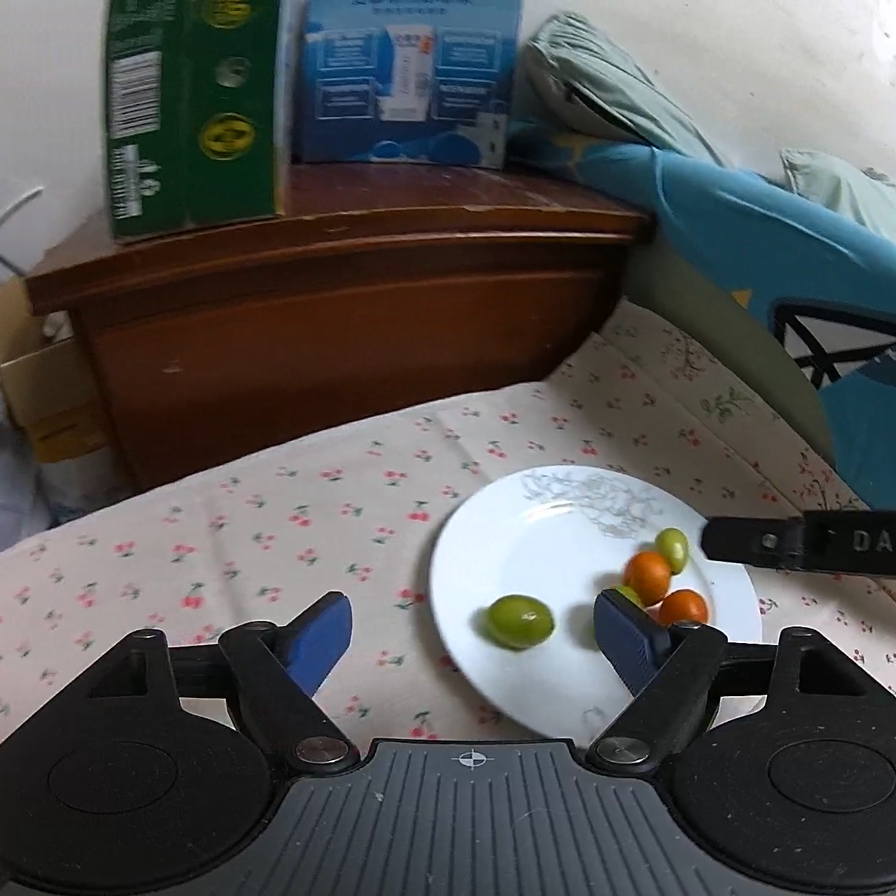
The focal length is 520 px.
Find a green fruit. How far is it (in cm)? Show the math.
Location: (516, 620)
Opposite edges: (484, 622), (553, 622)
Size in pixels = 553 - 484 = 69 px
Actual size: about 3.6 cm
Depth = focal length * actual size / size in pixels = 520 * 3.6 / 69 = 27.1 cm
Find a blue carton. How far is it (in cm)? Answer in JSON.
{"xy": [398, 79], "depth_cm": 42.7}
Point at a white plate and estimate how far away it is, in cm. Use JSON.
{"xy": [555, 536], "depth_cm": 32.5}
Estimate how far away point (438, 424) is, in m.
0.398
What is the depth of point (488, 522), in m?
0.319
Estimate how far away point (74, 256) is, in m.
0.240
